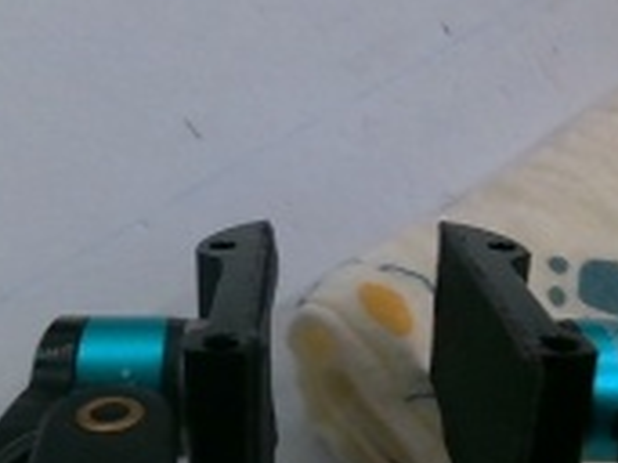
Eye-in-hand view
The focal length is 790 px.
point (410, 265) range from camera - 11.4 centimeters
point (493, 211) camera depth - 13.3 centimeters
farther of point (45, 406) and point (312, 168) - point (312, 168)
distance from point (608, 88) to point (243, 34) - 8.3 centimeters
point (608, 88) camera depth - 18.0 centimeters
